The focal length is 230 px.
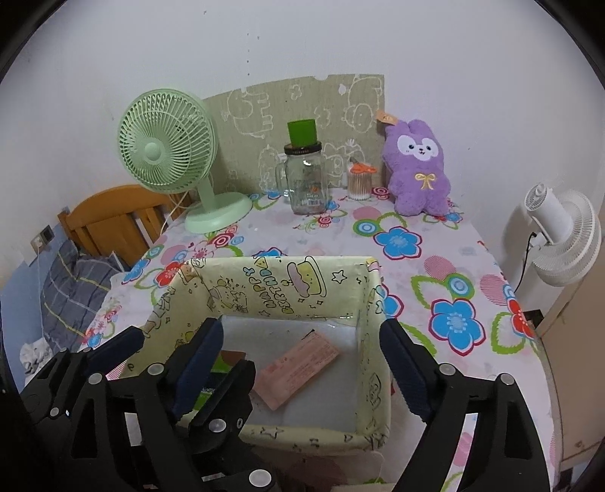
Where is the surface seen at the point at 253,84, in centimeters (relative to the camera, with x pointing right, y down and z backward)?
(-11.0, -40.6, -42.4)

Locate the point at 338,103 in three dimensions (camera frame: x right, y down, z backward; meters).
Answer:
(0.086, -0.350, -0.436)

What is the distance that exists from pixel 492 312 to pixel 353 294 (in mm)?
207

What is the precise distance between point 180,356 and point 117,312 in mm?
377

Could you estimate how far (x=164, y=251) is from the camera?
1.470 ft

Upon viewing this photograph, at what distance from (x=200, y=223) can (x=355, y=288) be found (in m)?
0.40

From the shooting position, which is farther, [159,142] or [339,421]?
[159,142]

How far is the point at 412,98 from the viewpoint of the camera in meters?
0.39

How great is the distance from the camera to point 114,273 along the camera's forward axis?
2.399 feet

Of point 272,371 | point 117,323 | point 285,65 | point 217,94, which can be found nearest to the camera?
point 272,371

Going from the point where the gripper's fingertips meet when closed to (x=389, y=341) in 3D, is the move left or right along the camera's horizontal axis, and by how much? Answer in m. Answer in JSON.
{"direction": "right", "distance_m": 0.041}

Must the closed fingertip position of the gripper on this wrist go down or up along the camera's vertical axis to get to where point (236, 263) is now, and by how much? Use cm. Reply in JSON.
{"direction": "up", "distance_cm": 3.2}

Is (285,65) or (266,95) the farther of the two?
(266,95)

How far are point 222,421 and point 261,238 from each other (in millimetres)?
380

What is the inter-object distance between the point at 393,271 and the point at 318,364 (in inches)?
7.00

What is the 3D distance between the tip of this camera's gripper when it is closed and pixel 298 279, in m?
0.09

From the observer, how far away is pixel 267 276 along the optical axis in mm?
224

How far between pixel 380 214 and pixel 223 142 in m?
0.43

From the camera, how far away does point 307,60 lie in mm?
374

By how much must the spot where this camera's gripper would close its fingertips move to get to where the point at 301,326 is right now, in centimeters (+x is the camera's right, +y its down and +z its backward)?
(0.0, 3.9, -12.7)

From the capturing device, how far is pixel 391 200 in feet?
1.58

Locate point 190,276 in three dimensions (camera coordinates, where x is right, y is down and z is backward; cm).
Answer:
(-11.7, 1.8, -22.8)

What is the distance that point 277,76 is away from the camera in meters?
0.41

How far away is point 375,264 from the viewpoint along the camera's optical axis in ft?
0.63

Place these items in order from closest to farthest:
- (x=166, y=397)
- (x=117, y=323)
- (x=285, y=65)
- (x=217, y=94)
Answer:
(x=166, y=397) < (x=117, y=323) < (x=285, y=65) < (x=217, y=94)

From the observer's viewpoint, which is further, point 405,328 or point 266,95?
point 266,95

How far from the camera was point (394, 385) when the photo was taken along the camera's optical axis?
19.5cm
